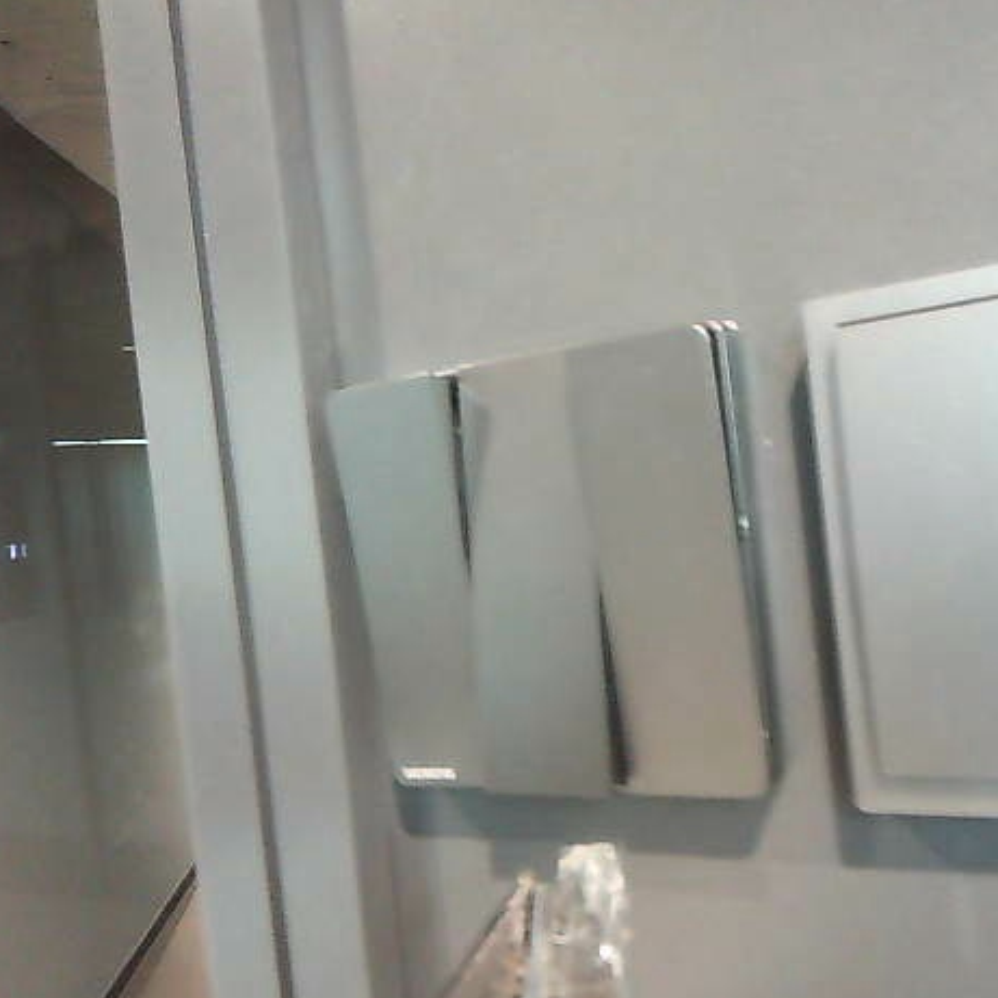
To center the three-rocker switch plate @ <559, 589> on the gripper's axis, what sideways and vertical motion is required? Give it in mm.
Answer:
9 left; 25 down
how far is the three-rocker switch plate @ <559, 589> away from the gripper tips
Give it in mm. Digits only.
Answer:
88
